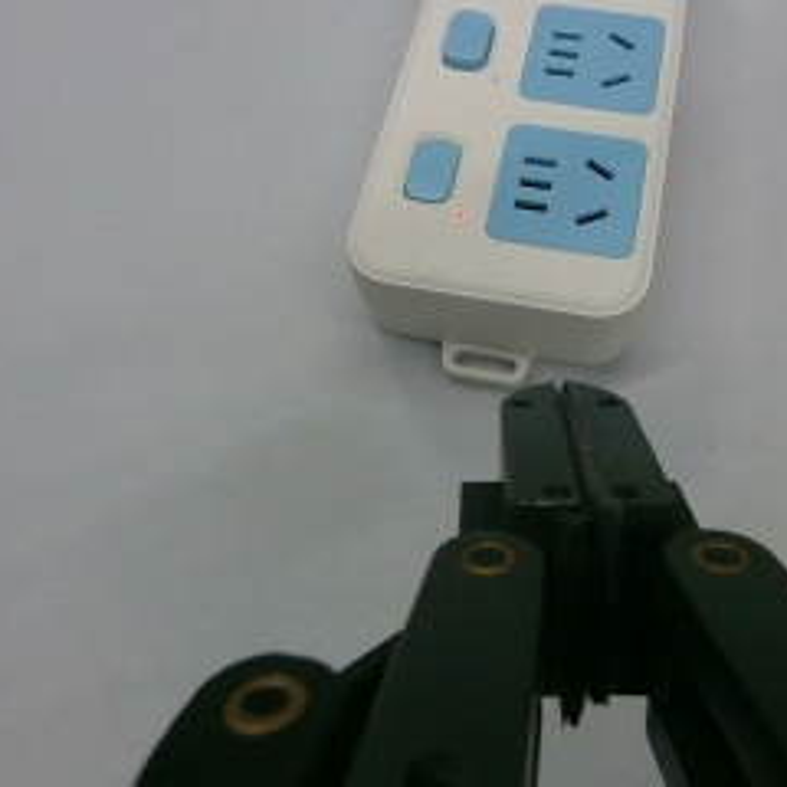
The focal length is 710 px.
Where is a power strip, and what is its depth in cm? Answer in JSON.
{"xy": [509, 208], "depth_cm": 16.6}
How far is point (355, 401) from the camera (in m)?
0.180
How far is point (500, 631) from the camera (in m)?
0.062
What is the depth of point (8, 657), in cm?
15.8
